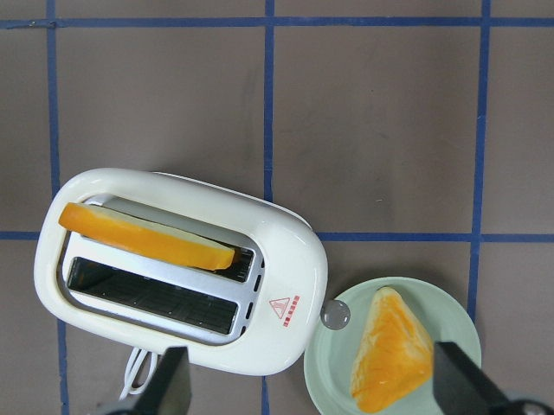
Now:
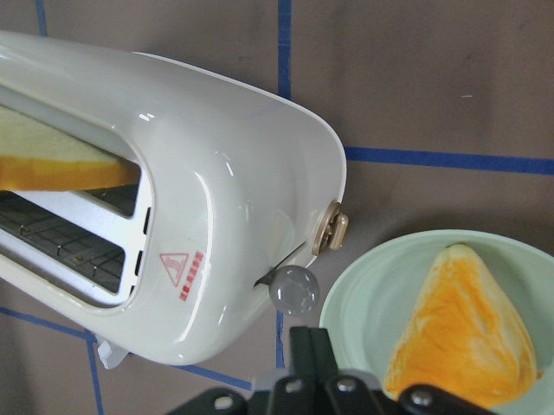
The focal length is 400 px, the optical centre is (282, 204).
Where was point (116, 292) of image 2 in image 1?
[228, 333]
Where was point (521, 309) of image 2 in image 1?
[421, 322]
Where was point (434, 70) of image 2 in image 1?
[360, 186]
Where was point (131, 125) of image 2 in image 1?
[255, 228]
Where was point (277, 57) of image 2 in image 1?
[263, 177]
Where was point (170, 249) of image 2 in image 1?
[277, 297]
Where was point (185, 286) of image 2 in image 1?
[287, 317]
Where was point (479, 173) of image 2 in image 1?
[390, 243]
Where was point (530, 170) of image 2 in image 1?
[415, 240]
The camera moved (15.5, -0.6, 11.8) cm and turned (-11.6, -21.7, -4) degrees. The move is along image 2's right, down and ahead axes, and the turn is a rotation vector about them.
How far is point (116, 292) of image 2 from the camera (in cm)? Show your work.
In image 1: (228, 333)
Lens distortion: small
With the camera's turn undone = (228, 333) rotated by (11.6, 21.7, 4) degrees = (375, 250)
Shift in x = 375 - 116 = 259 px
Pixels from centre = 375 - 282 = 93 px
Depth = (focal length × move right - pixels from centre × move ahead) / shift = (400 × 15.5 - 93 × 11.8) / 259 = (6200 - 1097.4) / 259 = 5102.6 / 259 = 19.7 cm
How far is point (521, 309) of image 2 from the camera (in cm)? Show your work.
In image 1: (421, 322)
Lens distortion: small
With the camera's turn undone = (421, 322) rotated by (11.6, 21.7, 4) degrees = (607, 271)
Shift in x = 607 - 521 = 86 px
Pixels from centre = 607 - 282 = 325 px
Depth = (focal length × move right - pixels from centre × move ahead) / shift = (400 × 15.5 - 325 × 11.8) / 86 = (6200 - 3835) / 86 = 2365 / 86 = 27.5 cm
